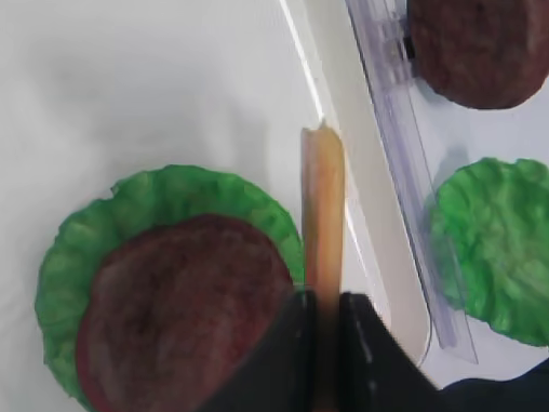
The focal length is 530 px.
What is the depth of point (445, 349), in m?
0.34
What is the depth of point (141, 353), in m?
0.20
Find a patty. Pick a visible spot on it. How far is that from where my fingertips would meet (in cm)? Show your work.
Where the fingertips would meet: pixel (328, 315), depth ≈ 12.1 cm
Patty: pixel (193, 291), depth ≈ 21.6 cm
Forward = object depth - fingertip depth = 21.6 - 12.1 = 9.5 cm
Right of the fingertips ≈ -5.4 cm
Down from the fingertips ≈ 1.2 cm
Distance = sqrt(forward^2 + right^2 + down^2) = sqrt(9.5^2 + (-5.4)^2 + 1.2^2) = 11.0 cm
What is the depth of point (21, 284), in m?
0.22
